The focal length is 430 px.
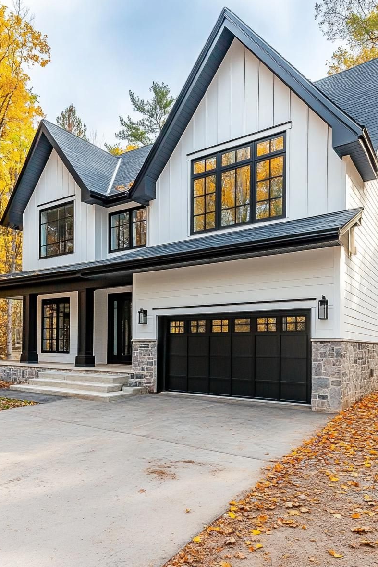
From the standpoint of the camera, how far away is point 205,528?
10.9ft

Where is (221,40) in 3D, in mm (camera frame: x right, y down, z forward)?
(768, -5739, 10000)

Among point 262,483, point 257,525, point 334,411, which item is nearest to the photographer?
point 257,525

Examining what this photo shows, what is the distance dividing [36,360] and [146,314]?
5305 mm

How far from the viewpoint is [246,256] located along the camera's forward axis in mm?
8607

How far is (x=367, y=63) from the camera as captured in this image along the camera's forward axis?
12.7 meters

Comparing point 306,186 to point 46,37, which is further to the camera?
point 46,37

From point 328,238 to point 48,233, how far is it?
1078 centimetres

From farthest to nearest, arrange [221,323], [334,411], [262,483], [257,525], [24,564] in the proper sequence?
1. [221,323]
2. [334,411]
3. [262,483]
4. [257,525]
5. [24,564]

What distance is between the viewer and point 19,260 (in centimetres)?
2510

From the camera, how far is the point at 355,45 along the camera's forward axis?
71.0 ft

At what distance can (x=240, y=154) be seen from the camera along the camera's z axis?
10042mm

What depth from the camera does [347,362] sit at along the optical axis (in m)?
8.15

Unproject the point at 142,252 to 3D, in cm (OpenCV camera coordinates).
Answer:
(-118, -80, 1085)

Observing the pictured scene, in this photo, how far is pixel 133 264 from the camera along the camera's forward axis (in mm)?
9980

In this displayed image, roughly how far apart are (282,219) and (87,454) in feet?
19.9

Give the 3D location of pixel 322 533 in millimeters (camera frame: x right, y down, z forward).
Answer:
(988, 1854, 3247)

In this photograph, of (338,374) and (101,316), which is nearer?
(338,374)

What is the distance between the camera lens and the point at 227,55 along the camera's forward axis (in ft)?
33.7

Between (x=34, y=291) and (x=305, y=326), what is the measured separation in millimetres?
8743

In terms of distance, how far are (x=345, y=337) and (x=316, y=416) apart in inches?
61.9

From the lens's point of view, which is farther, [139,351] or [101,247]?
[101,247]

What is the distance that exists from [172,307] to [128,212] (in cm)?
452
